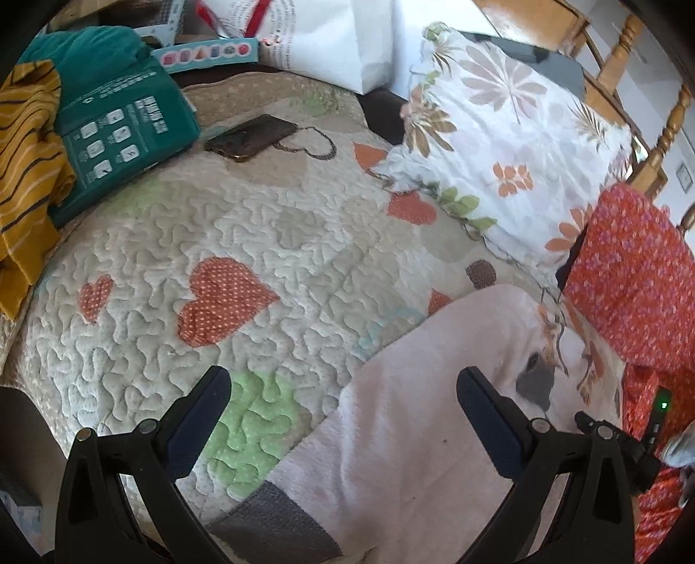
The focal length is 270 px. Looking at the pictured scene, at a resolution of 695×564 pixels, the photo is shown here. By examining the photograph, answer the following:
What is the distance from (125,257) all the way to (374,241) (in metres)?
0.289

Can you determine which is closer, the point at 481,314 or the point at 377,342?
the point at 377,342

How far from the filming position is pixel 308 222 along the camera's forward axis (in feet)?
1.012

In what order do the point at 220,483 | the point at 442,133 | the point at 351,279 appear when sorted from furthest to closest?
1. the point at 442,133
2. the point at 351,279
3. the point at 220,483

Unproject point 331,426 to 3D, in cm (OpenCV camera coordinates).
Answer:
(-1.0, 10.9, 19.5)

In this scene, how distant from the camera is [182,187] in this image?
259mm

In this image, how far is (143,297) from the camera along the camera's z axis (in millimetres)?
187

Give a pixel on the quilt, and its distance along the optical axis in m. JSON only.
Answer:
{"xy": [243, 242], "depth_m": 0.260}

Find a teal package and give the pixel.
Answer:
(117, 129)

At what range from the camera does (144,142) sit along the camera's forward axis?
0.736ft

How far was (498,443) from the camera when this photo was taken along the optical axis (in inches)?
2.70

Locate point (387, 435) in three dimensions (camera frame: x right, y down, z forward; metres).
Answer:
(0.038, 0.127, 0.207)

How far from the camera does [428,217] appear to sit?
40.3 cm

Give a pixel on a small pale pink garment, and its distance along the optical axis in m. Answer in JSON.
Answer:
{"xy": [413, 416], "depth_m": 0.227}

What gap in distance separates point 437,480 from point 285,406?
15.7 centimetres

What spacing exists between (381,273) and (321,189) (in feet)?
0.473

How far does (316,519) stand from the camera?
148 millimetres

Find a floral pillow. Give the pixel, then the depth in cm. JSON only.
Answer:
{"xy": [504, 143], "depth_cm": 35.3}

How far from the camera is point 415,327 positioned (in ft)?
0.952

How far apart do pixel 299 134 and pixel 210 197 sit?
0.226 metres
